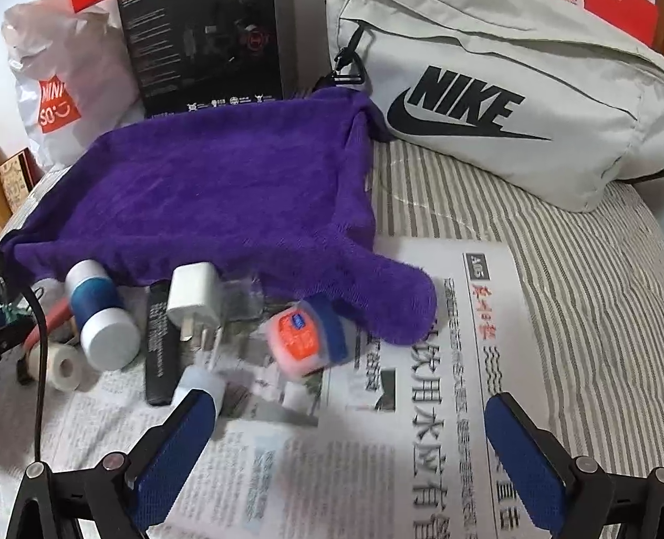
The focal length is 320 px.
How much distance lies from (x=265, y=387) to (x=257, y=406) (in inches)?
0.43

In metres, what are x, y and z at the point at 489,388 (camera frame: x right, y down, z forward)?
(0.079, 0.059, 0.141)

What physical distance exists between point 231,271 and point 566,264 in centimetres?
23.0

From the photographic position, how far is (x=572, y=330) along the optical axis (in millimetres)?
159

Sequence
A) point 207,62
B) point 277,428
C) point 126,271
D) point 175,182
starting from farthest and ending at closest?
point 207,62, point 175,182, point 126,271, point 277,428

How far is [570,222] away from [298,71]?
0.409 metres

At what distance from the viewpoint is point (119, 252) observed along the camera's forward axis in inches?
6.87

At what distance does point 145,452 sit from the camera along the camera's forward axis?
64mm

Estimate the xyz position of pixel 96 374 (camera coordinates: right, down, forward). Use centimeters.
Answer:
(-14.9, 6.1, 15.6)

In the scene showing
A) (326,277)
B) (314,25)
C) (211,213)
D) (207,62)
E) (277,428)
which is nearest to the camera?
(277,428)

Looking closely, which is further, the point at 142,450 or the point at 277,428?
the point at 277,428

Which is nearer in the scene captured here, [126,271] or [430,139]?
[126,271]

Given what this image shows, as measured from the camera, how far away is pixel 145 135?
319 millimetres

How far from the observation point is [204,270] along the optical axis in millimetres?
169

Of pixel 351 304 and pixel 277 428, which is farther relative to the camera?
pixel 351 304

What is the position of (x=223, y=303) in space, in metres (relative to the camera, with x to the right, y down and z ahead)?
(-0.061, 0.018, 0.173)

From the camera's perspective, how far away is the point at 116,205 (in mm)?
261

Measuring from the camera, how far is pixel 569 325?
162mm

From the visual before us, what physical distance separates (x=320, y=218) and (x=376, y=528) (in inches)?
7.39

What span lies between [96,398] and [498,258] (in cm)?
26.6

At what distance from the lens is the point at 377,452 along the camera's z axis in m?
0.126

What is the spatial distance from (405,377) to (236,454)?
0.091 m

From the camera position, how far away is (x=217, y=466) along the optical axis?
12.4 centimetres
